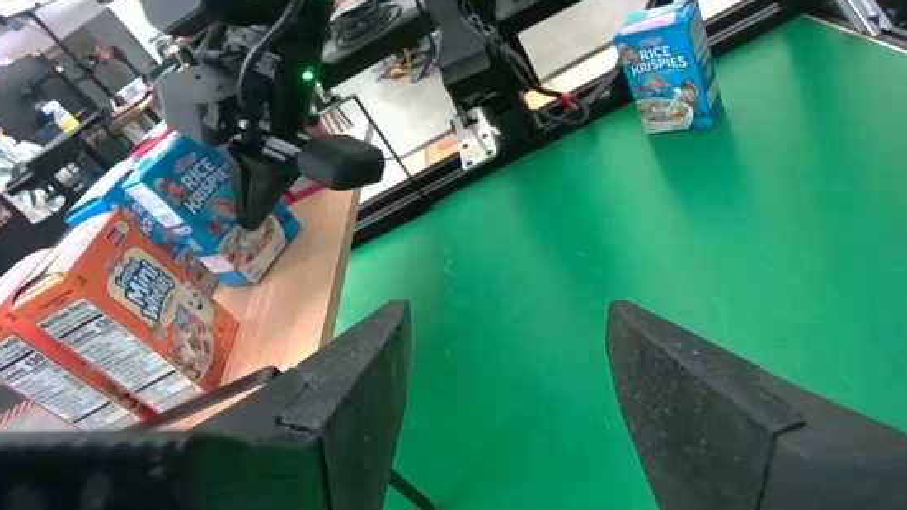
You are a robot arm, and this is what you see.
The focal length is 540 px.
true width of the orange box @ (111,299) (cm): 8
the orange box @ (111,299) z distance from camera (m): 0.31
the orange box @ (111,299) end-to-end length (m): 0.13
